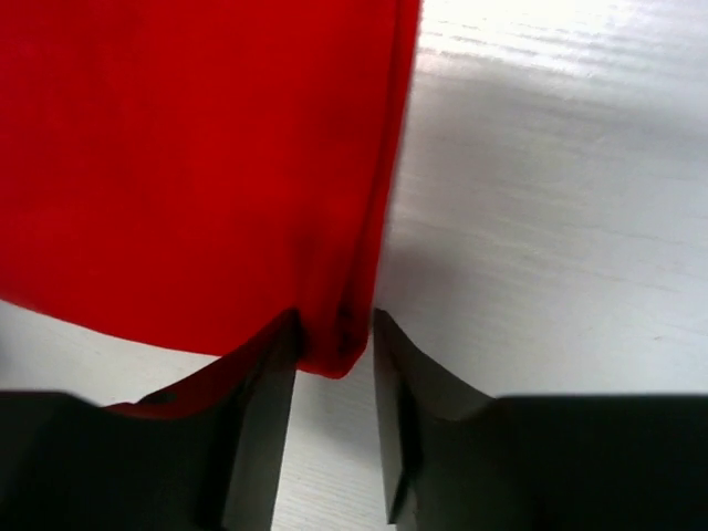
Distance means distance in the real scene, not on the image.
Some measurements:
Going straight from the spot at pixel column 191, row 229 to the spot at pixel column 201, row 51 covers 5 cm.
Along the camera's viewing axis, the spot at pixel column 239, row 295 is 15 cm out.
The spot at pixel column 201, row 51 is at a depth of 12 cm.
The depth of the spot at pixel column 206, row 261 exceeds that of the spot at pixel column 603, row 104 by 4 cm.
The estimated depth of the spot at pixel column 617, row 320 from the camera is 13 cm.
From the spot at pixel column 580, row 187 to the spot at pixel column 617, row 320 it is 4 cm.
